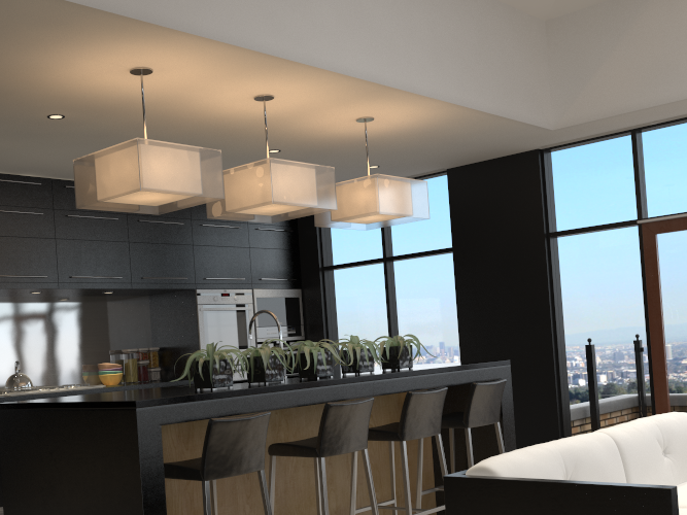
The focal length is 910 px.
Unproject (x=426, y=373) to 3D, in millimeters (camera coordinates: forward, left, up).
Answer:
(5407, -494, -689)

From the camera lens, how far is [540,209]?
300 inches

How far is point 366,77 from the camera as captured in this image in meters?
5.30

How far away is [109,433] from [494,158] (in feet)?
16.0

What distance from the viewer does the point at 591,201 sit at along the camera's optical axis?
24.4 feet

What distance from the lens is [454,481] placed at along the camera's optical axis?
10.6 feet

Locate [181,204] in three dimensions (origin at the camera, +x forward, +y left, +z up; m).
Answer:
(4.93, 0.88, 0.29)

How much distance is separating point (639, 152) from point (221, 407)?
4406 mm

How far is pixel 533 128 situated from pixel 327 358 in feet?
9.08

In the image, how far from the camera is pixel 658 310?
6970mm

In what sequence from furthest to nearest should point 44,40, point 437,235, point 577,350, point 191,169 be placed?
point 437,235, point 577,350, point 191,169, point 44,40

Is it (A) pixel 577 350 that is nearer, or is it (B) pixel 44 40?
(B) pixel 44 40

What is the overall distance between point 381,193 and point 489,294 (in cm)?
245

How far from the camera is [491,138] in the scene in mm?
7115

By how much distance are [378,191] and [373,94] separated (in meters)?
0.59

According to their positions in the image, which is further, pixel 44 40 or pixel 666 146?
pixel 666 146

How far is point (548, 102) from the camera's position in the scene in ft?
23.0

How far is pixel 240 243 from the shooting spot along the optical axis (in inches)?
342

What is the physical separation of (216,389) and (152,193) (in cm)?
104

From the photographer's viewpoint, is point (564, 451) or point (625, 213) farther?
point (625, 213)

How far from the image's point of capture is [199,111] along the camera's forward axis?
18.5 feet

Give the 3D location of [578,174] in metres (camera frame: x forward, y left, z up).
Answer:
(7.53, -1.87, 0.65)

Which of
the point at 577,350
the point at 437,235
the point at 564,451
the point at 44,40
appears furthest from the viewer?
the point at 437,235
